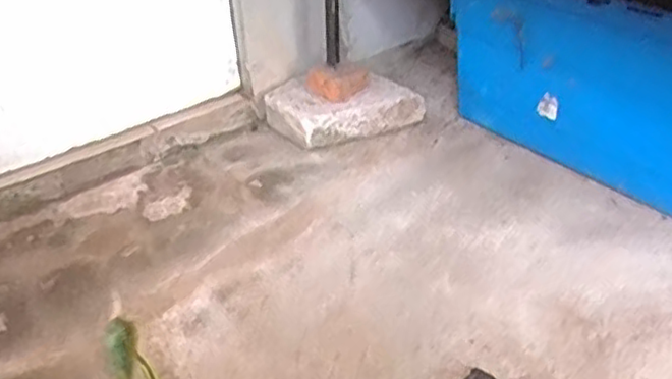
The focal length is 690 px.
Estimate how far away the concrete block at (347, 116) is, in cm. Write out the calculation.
Edge pixels: (266, 122), (422, 96)
Physical span: about 29.2 cm
Span in pixels = sqrt((422 - 266)^2 + (122 - 96)^2) = 158 px
Depth = focal length * physical span / span in pixels = 690 * 29.2 / 158 = 127.5 cm
